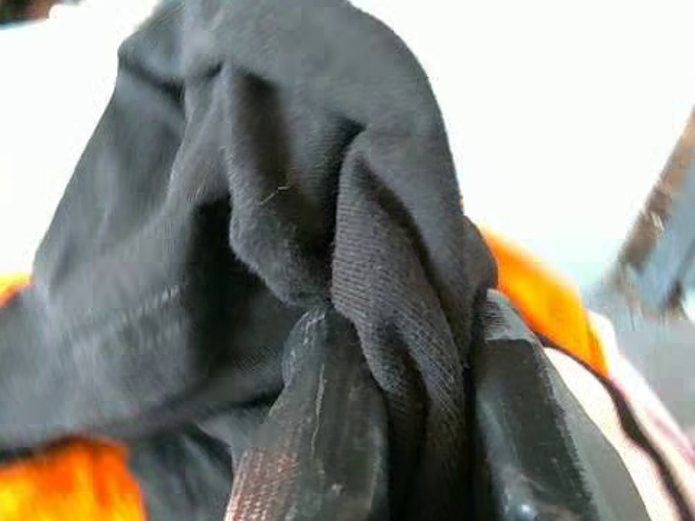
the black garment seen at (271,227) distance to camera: 8.6cm
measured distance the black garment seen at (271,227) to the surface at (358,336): 2.3cm
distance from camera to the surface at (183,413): 12.1cm
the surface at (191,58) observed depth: 11.5cm
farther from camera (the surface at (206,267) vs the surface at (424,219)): the surface at (206,267)
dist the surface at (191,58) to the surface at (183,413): 7.1cm
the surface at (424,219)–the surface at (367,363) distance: 2.0cm
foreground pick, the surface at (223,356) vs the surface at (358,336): the surface at (358,336)
